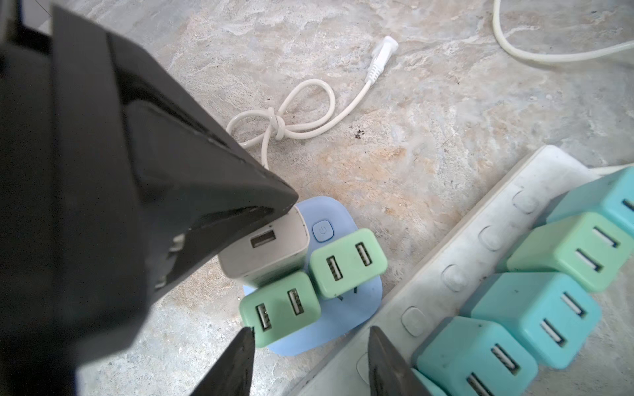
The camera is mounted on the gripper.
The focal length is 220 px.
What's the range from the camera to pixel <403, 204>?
About 21.2 centimeters.
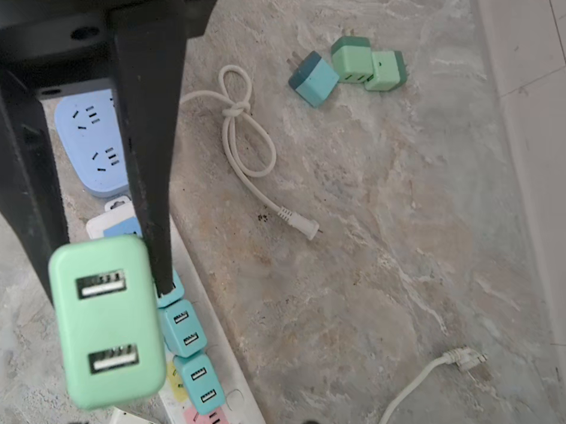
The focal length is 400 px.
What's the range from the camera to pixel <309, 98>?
About 51.6 centimeters.
